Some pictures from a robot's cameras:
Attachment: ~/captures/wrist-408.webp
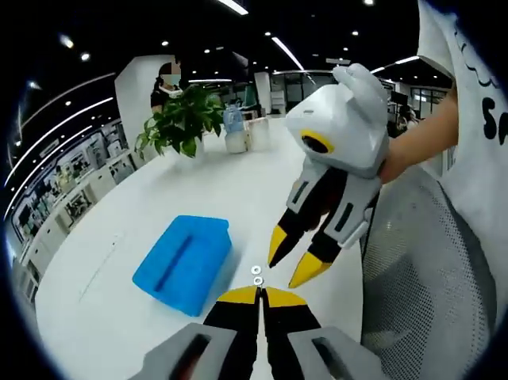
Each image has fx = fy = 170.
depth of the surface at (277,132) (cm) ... 91.5
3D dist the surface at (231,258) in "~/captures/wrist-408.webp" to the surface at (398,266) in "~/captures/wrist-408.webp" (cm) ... 26.5
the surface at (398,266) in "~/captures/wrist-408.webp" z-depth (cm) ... 15.4
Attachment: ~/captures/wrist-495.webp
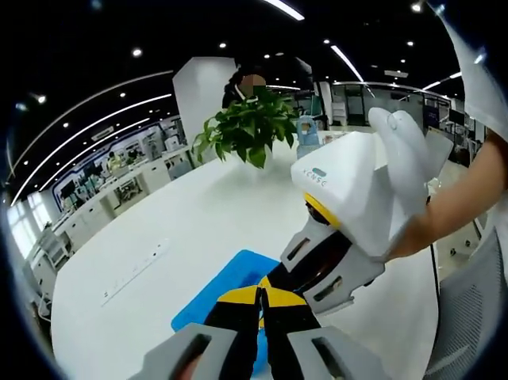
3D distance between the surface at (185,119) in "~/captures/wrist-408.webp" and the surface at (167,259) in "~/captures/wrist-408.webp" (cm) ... 44.7
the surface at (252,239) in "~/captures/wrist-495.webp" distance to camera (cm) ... 36.0
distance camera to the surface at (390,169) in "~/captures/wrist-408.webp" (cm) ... 12.8
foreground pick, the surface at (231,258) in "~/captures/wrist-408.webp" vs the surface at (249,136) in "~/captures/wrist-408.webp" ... surface at (231,258) in "~/captures/wrist-408.webp"
